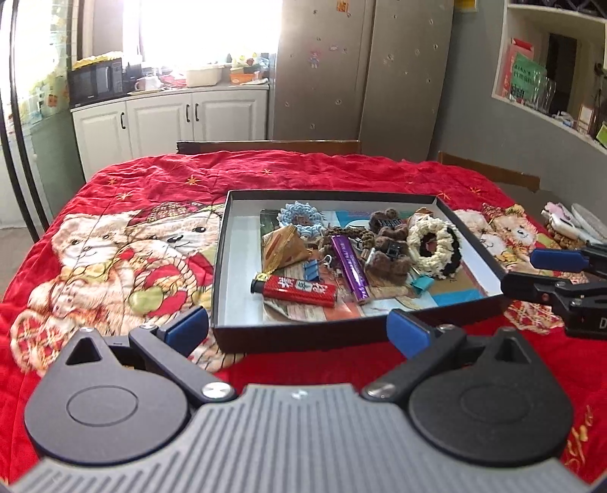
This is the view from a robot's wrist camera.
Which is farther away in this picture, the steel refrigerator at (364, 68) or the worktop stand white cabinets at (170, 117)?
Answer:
the worktop stand white cabinets
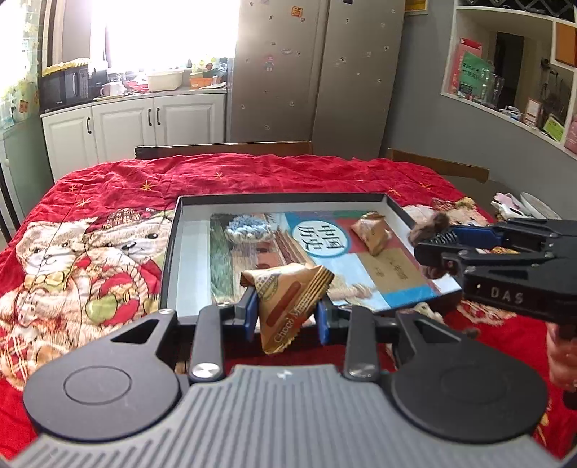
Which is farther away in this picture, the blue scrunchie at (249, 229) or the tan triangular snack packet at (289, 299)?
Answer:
the blue scrunchie
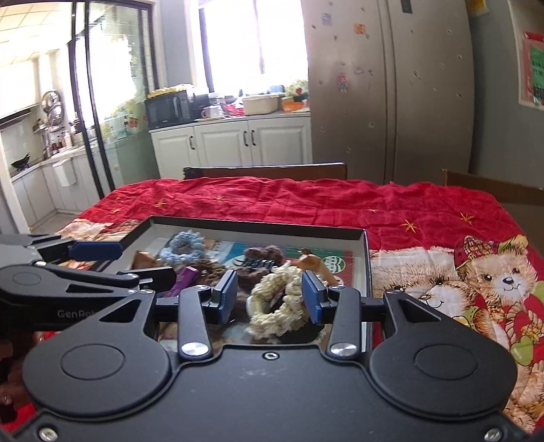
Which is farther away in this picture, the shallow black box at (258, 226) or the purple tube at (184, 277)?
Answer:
the shallow black box
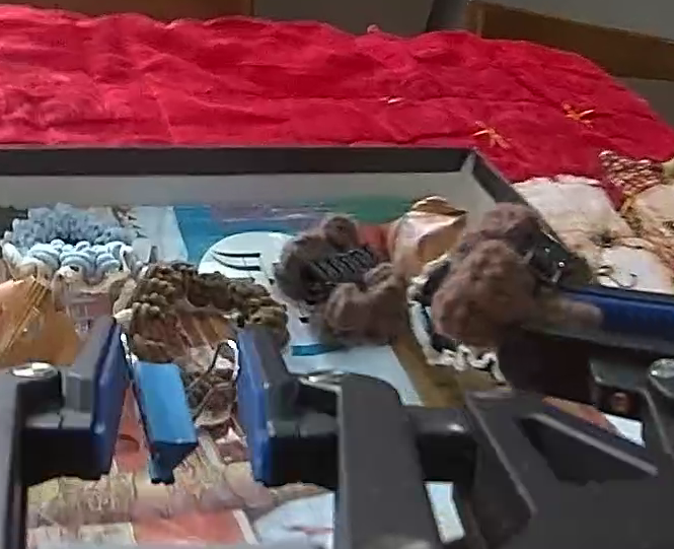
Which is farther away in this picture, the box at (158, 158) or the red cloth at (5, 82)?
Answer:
the red cloth
